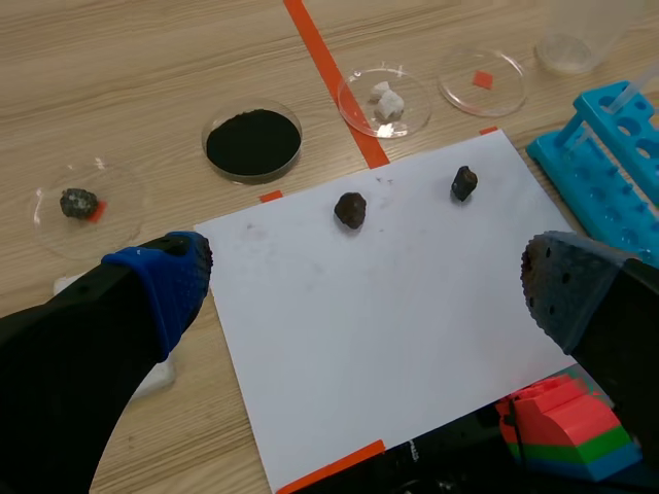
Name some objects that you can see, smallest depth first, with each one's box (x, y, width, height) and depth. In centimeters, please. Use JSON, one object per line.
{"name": "orange tape strip", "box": [277, 440, 109, 54], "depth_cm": 26.7}
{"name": "white plastic object", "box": [54, 274, 121, 127], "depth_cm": 26.9}
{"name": "white paper sheet", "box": [197, 132, 377, 359], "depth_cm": 31.0}
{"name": "dark brown rock", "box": [335, 192, 32, 38], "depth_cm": 32.4}
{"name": "clear petri dish", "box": [31, 157, 114, 102], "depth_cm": 33.0}
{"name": "dark brown rock", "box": [451, 166, 27, 36], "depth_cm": 33.8}
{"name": "blue test tube rack", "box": [527, 81, 132, 187], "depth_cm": 33.8}
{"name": "black powder", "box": [206, 109, 95, 67], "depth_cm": 36.6}
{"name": "clear petri dish", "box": [202, 98, 101, 86], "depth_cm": 36.7}
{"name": "orange tape strip", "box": [284, 0, 105, 169], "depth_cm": 37.2}
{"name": "white rock", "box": [375, 90, 30, 32], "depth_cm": 37.9}
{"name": "white rock", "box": [371, 81, 19, 22], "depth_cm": 38.7}
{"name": "clear petri dish", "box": [338, 62, 93, 76], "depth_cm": 39.2}
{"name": "clear plastic cup", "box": [536, 0, 109, 73], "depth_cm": 40.2}
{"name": "clear petri dish", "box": [438, 47, 88, 69], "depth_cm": 41.4}

